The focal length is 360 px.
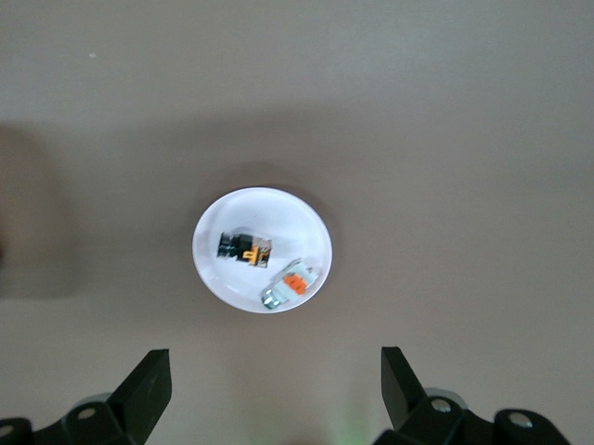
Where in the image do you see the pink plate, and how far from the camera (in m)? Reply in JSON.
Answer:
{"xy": [312, 232], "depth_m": 0.480}

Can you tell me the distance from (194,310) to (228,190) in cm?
19.8

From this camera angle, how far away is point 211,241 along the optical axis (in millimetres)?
489

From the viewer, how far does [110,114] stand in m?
0.438

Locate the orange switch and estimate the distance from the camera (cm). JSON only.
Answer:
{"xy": [242, 248], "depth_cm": 45.8}

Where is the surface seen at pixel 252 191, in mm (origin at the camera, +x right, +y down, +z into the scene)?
(-58, -41, 456)

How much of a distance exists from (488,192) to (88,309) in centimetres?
59.4

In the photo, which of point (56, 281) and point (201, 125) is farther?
point (56, 281)

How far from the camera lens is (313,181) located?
0.458 meters

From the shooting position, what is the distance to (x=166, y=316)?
544mm

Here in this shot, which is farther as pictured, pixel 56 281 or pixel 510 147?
pixel 56 281

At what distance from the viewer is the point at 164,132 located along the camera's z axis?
44.4 cm

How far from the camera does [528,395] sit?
57.0 cm

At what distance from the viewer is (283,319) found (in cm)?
53.7

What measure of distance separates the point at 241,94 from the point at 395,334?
15.77 inches

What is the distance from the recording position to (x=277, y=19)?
0.393 metres

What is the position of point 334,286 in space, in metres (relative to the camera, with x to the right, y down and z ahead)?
(0.051, 0.090, 0.513)

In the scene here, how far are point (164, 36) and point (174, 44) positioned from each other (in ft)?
0.044

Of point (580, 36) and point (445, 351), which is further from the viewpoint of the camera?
point (445, 351)
